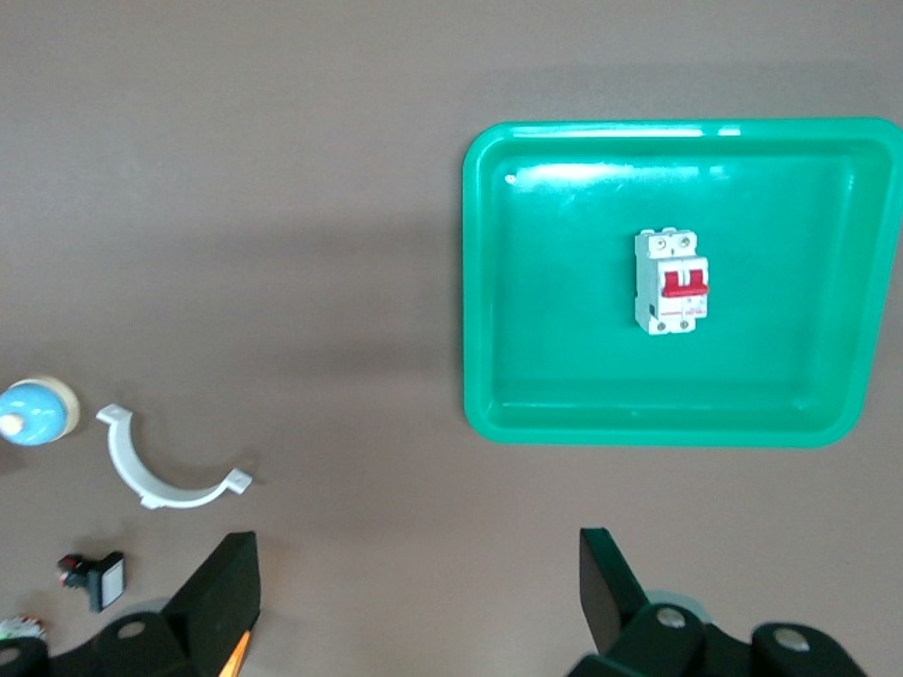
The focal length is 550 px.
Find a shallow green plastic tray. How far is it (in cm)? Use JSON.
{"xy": [792, 203], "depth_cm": 43.5}
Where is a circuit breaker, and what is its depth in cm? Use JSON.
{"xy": [672, 274], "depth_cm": 39.4}
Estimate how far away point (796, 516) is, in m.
0.509
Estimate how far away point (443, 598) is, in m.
0.558
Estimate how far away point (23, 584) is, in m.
0.583
